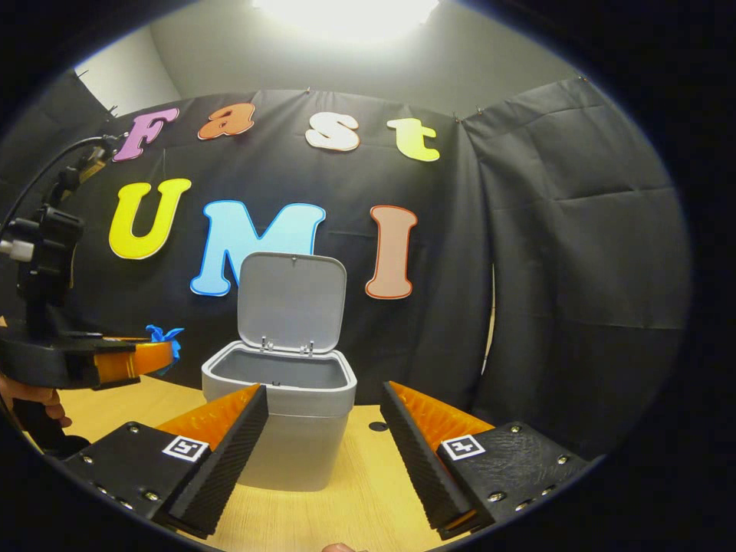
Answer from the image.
**Question:** How far is point (330,314) from where the picture was taken?
A) 442 mm
B) 210 mm
**Answer:** A

**Question:** distance camera the bin near (284,436)
A) 650 mm
B) 140 mm
C) 390 mm
D) 234 mm
**Answer:** D

**Question:** From the viewpoint of this shot, is point (287,157) under 1400 mm away?
A) No
B) Yes
**Answer:** B

